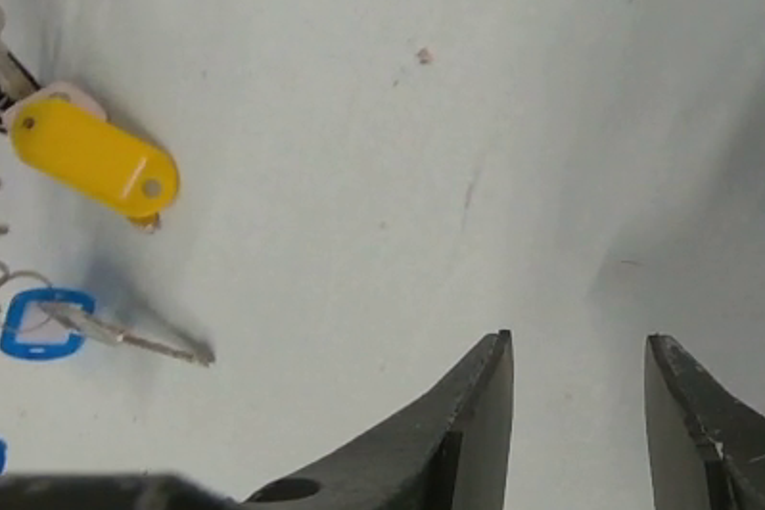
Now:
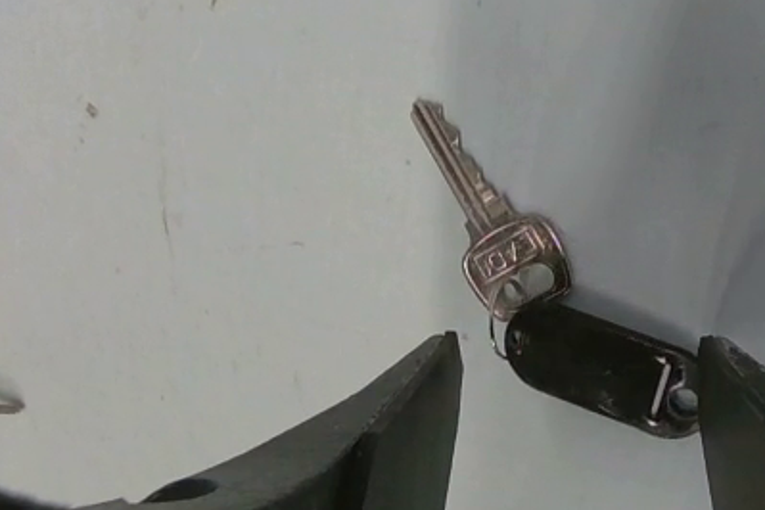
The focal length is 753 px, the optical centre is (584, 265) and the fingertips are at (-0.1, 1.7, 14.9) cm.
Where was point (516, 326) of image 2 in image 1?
out of view
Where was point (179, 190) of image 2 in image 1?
[501, 168]
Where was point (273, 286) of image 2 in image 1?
[581, 296]
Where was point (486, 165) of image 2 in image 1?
out of view
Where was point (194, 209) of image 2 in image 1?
[513, 192]
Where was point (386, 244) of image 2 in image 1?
[747, 295]
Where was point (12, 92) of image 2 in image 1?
[326, 10]
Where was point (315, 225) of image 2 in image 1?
[665, 251]
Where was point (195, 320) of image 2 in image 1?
[463, 303]
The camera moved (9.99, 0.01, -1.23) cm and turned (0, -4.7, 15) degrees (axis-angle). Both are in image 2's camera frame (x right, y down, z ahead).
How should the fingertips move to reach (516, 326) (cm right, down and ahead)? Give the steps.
Same point in image 1: out of view, so can't triangulate
Depth by eye ≈ 16.7 cm
Right of the camera = (x - centre x) × depth / focal length = (516 - 584) × 16.7 / 753 = -1.5 cm
Down from the camera = (y - centre y) × depth / focal length = (326 - 265) × 16.7 / 753 = 1.4 cm
Offset = (right, down, depth) - fingertips = (-1.5, 1.4, 16.7) - (-0.1, 1.7, 14.9) = (-1.4, -0.3, 1.8) cm
Between the fingers? maybe
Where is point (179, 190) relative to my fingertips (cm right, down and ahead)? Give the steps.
Same point in image 1: (501, 168)
Lens distortion: small
Without the rotation = (501, 168) rotated by (0, 4.7, -15) degrees = (540, 185)
Parallax in x = 540 - 179 = 361 px
Pixels from centre = 540 - 584 = -44 px
Depth = (focal length × move right - pixels from centre × move ahead) / parallax = (753 × 9.99 - (-44) × (-1.23)) / 361 = (7522.47 - 54.12) / 361 = 7468.35 / 361 = 20.7 cm
Right of the camera ≈ -11.3 cm
Down from the camera ≈ -2.1 cm
Offset = (right, down, depth) - fingertips = (-11.3, -2.1, 20.7) - (-0.1, 1.7, 14.9) = (-11.2, -3.8, 5.8) cm
Between the fingers? no
